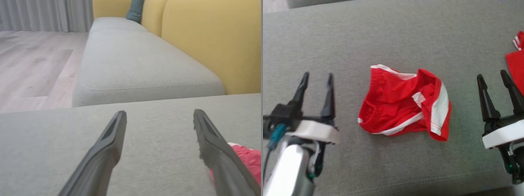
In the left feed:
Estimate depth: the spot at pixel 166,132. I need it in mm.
The spot at pixel 166,132 sits about 294 mm away.
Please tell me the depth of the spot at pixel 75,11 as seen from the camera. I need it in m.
That's 3.380 m.
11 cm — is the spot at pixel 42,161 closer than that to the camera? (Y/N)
N.
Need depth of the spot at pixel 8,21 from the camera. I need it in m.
That's 3.320 m.
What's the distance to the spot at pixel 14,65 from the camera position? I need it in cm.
Maybe 173.2 cm.
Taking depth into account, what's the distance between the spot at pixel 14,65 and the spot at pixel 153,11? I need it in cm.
I'd say 141.1 cm.
